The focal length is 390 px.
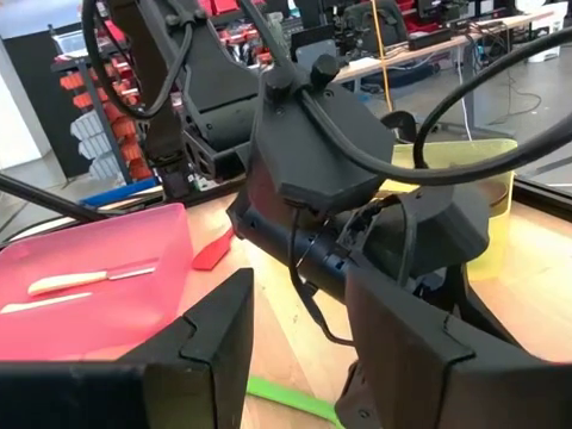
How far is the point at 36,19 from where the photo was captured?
3921 mm

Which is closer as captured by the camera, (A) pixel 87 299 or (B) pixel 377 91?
(A) pixel 87 299

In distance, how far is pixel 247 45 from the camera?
2.10m

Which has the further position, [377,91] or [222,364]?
[377,91]

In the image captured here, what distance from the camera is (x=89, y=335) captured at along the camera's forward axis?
0.36 m

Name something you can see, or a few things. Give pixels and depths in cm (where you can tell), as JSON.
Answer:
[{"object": "yellow tray", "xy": [480, 161]}, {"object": "pink-red tray", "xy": [129, 225], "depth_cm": 49.2}]

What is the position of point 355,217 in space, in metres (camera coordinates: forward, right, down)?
(0.225, 0.039, 0.002)

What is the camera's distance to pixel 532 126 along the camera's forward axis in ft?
9.56

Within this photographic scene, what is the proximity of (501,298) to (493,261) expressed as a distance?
3.0cm

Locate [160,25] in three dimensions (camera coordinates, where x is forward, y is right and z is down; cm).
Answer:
(27.1, -9.0, -13.5)

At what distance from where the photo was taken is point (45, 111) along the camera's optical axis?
11.065 ft

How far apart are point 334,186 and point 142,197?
0.63 meters

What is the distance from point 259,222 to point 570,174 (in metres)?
2.71

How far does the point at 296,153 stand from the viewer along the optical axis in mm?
185

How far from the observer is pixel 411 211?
20.7 cm

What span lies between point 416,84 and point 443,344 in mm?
4066

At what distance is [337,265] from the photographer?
0.23m
